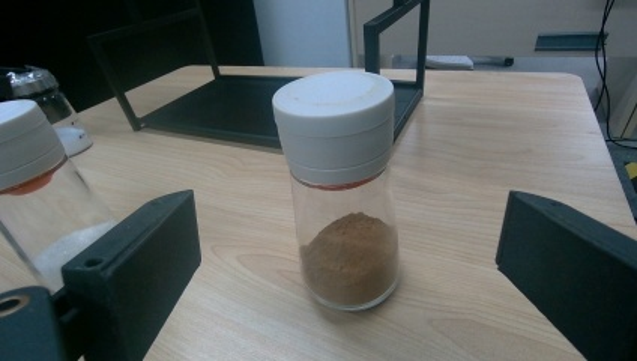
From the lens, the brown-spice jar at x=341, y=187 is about 18 cm away.
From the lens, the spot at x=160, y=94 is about 75 cm away.
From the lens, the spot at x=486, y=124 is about 44 cm away.
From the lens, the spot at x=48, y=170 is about 20 cm away.
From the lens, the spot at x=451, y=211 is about 31 cm away.
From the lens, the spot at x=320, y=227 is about 19 cm away.
